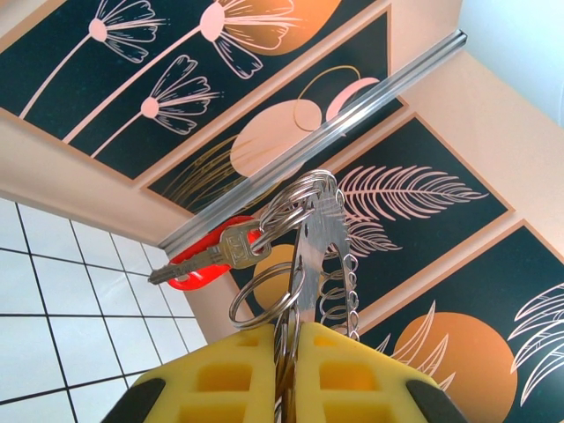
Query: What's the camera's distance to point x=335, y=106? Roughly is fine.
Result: Roughly 34 in.
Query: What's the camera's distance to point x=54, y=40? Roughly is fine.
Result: Roughly 17 in.
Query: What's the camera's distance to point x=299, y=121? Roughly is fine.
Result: Roughly 33 in.
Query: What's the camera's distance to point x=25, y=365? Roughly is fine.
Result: Roughly 15 in.
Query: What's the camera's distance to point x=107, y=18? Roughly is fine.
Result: Roughly 17 in.
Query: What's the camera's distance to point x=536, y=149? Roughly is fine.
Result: Roughly 31 in.
